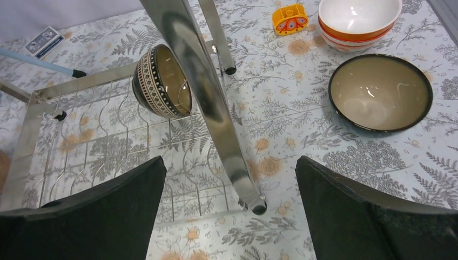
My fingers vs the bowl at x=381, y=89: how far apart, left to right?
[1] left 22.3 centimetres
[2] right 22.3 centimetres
[2]
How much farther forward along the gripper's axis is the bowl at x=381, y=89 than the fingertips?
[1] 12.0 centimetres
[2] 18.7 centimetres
[2]
